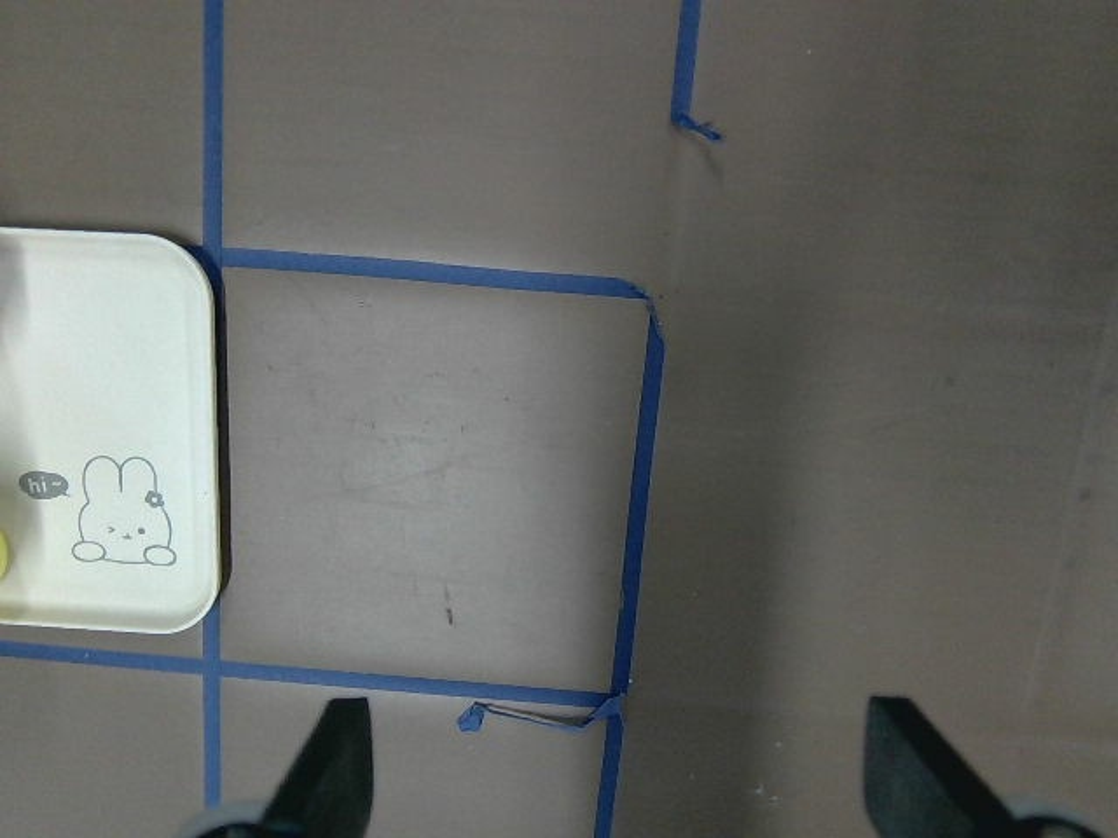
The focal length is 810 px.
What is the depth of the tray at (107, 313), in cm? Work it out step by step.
Real span ≈ 22.5 cm
Edges: (110, 234), (110, 629)
Span in pixels = 629 - 234 = 395 px
Distance = focal length * real span / span in pixels = 810 * 22.5 / 395 = 46.1 cm
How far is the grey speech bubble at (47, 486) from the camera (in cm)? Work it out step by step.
Real span ≈ 2.7 cm
Edges: (20, 486), (67, 486)
Span in pixels = 67 - 20 = 47 px
Distance = focal length * real span / span in pixels = 810 * 2.7 / 47 = 46.5 cm
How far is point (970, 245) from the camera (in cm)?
42.1
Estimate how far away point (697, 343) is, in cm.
43.4
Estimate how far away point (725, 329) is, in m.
0.432
